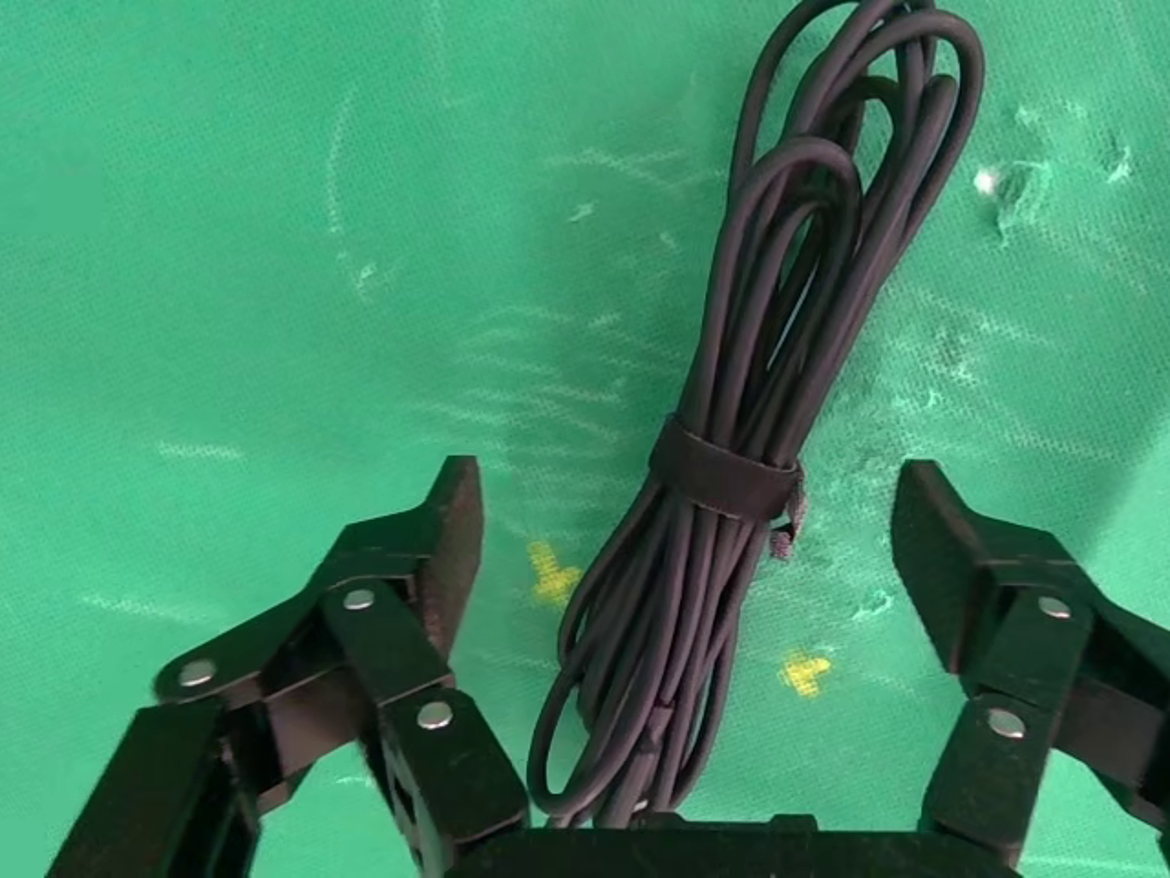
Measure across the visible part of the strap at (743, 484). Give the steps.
True size: about 2.9 cm
Endpoints: (654, 445), (793, 506)
Size in the image = sqrt((793 - 654)^2 + (506 - 445)^2) = 152 px
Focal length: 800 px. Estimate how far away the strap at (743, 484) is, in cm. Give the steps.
Depth = focal length * true size / size in the image = 800 * 2.9 / 152 = 15.3 cm
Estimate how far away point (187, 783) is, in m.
0.081
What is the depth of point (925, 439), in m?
0.175
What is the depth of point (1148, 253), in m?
0.166
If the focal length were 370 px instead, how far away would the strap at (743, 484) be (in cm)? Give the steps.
Depth = focal length * true size / size in the image = 370 * 2.9 / 152 = 7.1 cm
